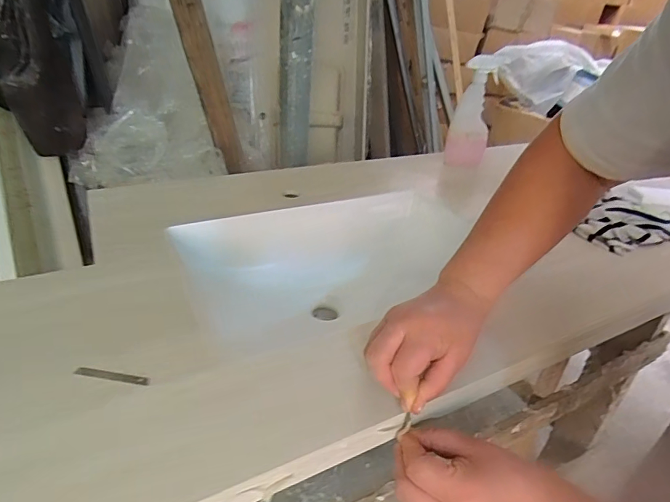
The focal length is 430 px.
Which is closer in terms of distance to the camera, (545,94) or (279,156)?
(279,156)

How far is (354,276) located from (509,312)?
0.351 meters

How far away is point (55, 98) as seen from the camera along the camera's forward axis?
127.3 cm

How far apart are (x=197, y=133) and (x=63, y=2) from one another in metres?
0.539

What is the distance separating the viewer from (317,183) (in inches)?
34.13

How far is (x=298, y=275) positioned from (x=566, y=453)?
2.483ft

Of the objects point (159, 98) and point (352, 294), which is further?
point (159, 98)

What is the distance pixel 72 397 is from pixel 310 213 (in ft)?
1.519

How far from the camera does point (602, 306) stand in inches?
21.48

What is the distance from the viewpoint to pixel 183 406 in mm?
375

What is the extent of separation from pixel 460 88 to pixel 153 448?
279.0 centimetres

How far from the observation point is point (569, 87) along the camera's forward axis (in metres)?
2.262

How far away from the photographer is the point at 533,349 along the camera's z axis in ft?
1.532

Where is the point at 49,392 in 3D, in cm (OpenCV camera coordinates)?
(-25.3, 12.5, 38.0)

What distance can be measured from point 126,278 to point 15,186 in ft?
4.051

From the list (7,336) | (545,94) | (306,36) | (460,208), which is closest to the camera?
(7,336)

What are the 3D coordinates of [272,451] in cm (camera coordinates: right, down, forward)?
(-4.9, 15.8, 33.8)

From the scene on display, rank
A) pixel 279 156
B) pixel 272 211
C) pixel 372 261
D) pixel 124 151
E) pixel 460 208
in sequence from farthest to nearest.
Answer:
pixel 279 156 > pixel 124 151 > pixel 460 208 > pixel 372 261 > pixel 272 211

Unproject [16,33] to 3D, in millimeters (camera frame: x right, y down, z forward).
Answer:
(-849, -580, 1143)

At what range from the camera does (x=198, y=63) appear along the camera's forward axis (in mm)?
1359

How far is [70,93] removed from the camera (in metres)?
1.301

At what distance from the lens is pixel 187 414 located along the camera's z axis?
0.369 m

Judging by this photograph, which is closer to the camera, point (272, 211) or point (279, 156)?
point (272, 211)
